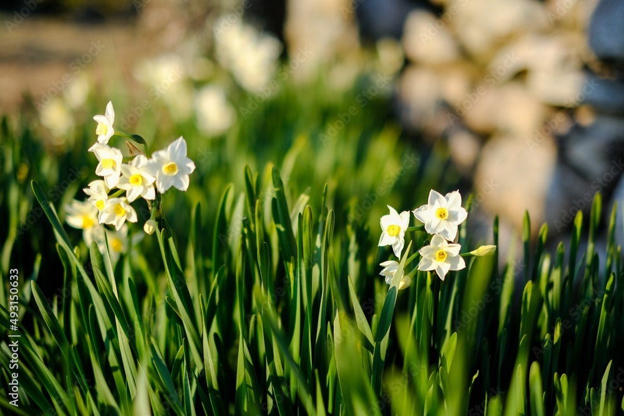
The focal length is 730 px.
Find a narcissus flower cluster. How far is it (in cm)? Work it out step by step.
Location: (125, 186)
Edges: (84, 241), (179, 137)
Size in pixels = √((179 − 84)² + (241 − 137)²) = 141 px
Real size ≈ 8.9 cm
Distance = focal length × real size ÷ size in pixels = 730 × 8.9 ÷ 141 = 46.1 cm
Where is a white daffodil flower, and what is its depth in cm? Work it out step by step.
Location: (171, 166)
Edges: (161, 193), (181, 136)
Size in pixels = √((181 − 161)² + (193 − 136)²) = 60 px
Real size ≈ 3.8 cm
Distance = focal length × real size ÷ size in pixels = 730 × 3.8 ÷ 60 = 46.2 cm
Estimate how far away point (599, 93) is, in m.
0.651
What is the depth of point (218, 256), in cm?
50.2
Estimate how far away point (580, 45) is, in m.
0.673
